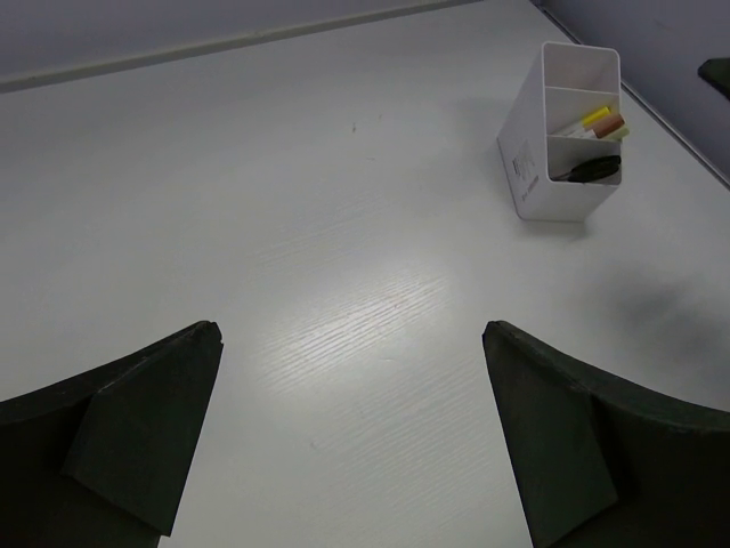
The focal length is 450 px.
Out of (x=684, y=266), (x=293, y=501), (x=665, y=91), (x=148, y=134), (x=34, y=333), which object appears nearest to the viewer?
(x=293, y=501)

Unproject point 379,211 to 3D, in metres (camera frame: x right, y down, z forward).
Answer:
(0.012, -0.078, 0.506)

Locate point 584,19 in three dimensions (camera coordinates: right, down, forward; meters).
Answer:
(0.383, -0.462, 0.783)

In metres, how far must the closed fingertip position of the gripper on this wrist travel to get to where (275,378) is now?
0.270

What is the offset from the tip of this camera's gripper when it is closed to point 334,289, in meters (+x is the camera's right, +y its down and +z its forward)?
(-0.028, -0.007, 0.300)

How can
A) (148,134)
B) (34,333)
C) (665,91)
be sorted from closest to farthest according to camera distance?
(34,333), (148,134), (665,91)

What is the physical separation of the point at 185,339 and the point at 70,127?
504 mm

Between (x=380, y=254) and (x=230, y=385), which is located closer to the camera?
(x=230, y=385)

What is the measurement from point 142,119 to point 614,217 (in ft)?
1.928

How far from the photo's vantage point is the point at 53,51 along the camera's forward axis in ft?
1.779

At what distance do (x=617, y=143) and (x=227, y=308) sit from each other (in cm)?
45.4

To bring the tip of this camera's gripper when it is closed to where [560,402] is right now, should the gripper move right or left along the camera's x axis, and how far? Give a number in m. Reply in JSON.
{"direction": "right", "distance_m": 0.047}

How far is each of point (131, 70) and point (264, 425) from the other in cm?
47.3

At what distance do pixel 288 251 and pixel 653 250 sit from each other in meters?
0.442

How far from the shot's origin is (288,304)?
1.425ft

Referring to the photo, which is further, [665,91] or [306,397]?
[665,91]

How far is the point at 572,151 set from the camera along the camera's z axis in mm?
498

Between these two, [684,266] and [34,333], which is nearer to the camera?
[34,333]

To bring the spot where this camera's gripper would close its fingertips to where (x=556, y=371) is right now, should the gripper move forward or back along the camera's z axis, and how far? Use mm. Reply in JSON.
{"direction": "back", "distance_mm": 53}

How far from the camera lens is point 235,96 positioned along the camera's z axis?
558 mm

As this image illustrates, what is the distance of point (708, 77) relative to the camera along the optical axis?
353 millimetres

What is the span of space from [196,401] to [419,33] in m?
0.707

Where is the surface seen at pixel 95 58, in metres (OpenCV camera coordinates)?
(-0.353, -0.287, 0.571)

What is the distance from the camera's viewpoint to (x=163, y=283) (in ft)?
1.390

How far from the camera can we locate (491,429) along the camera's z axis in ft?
1.335

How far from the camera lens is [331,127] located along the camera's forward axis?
55.8 cm

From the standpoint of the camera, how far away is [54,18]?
0.516 m
